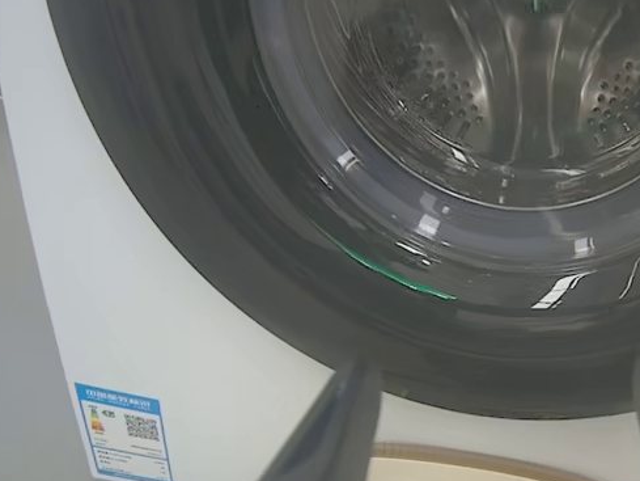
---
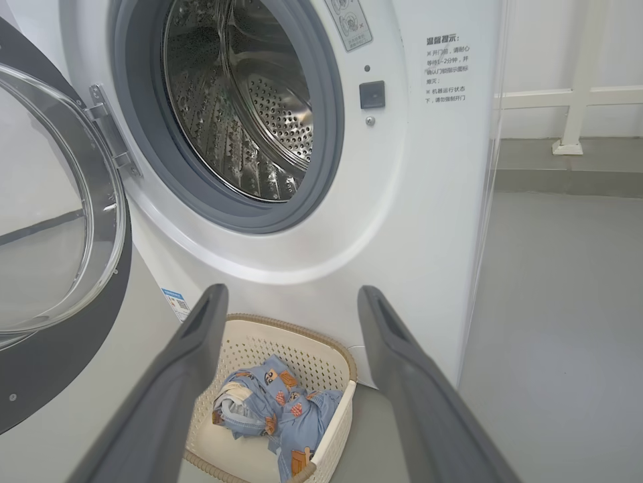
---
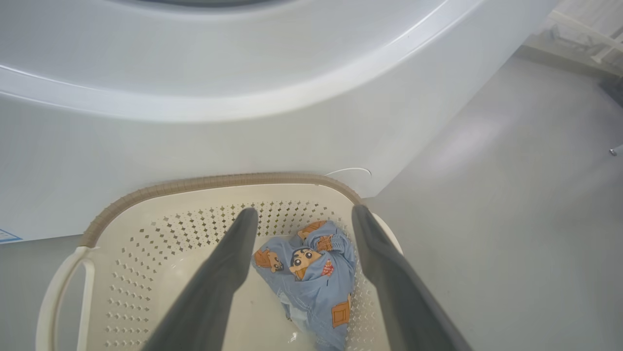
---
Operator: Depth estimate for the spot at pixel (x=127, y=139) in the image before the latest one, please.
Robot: The camera sees the spot at pixel (x=127, y=139) in the image before the latest one at a depth of 48.9 cm.
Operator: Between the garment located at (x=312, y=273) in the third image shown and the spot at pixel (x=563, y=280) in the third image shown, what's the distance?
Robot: As the crow flies, the garment located at (x=312, y=273) in the third image shown to the spot at pixel (x=563, y=280) in the third image shown is 61.7 cm.
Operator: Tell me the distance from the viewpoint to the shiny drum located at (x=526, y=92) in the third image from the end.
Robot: The camera depth at the shiny drum located at (x=526, y=92) in the third image from the end is 40.1 cm.
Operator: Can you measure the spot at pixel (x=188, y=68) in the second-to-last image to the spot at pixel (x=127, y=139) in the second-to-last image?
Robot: distance from the spot at pixel (x=188, y=68) in the second-to-last image to the spot at pixel (x=127, y=139) in the second-to-last image is roughly 23.8 cm
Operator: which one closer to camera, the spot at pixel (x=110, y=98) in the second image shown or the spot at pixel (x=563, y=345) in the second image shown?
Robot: Between the spot at pixel (x=563, y=345) in the second image shown and the spot at pixel (x=110, y=98) in the second image shown, the nearer to the camera turns out to be the spot at pixel (x=110, y=98) in the second image shown.
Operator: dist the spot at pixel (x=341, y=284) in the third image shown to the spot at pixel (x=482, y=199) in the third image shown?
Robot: A straight line from the spot at pixel (x=341, y=284) in the third image shown to the spot at pixel (x=482, y=199) in the third image shown would be 48.8 cm long.
